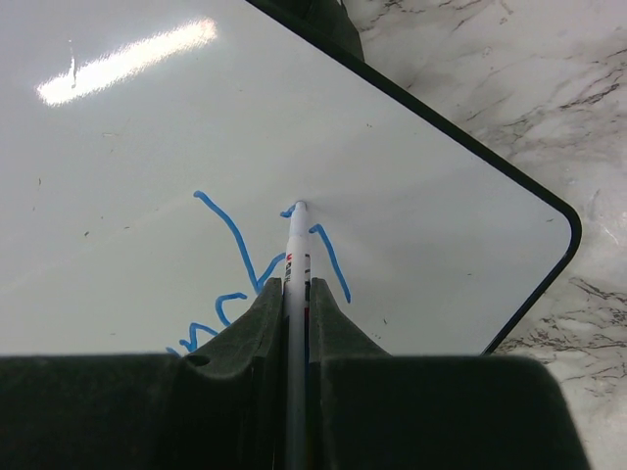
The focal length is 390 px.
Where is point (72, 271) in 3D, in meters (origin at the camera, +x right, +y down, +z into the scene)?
(-0.118, 0.017, 0.184)

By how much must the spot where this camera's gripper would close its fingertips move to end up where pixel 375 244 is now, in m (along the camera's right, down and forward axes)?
(0.036, -0.016, 0.048)

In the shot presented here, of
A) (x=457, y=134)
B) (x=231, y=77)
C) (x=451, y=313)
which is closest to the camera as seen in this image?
(x=231, y=77)

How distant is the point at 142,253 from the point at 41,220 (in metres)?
0.04

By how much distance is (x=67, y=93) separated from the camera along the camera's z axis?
0.506 ft

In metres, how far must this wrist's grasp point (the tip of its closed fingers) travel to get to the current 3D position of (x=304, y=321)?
0.05

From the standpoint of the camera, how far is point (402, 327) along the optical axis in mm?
219

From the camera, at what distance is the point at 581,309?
23.0 centimetres

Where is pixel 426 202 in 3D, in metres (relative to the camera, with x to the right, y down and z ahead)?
(0.055, -0.017, 0.191)

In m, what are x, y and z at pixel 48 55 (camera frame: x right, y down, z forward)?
(-0.104, -0.071, 0.148)

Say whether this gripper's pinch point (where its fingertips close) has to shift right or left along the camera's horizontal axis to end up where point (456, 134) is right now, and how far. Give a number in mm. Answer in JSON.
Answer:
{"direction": "right", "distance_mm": 71}

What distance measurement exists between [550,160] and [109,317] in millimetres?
273

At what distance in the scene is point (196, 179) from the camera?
0.17m

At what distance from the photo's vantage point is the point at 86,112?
6.21 inches

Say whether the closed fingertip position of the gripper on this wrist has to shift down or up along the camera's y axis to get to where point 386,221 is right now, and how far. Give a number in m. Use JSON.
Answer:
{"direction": "up", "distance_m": 0.027}

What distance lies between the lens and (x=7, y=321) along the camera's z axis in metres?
0.19

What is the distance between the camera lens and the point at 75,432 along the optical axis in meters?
0.03

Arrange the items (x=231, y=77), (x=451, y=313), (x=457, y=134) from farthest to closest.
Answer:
(x=451, y=313)
(x=457, y=134)
(x=231, y=77)

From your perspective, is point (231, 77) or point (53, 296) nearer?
point (231, 77)

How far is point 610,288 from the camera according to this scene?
0.22 metres

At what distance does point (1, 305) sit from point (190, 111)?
0.447ft

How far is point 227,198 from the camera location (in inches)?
7.04

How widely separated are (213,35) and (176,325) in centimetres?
14.1

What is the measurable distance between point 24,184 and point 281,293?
0.429 ft

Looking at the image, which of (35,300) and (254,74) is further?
(35,300)

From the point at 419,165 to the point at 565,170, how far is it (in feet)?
0.39

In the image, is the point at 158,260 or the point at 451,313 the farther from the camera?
the point at 451,313
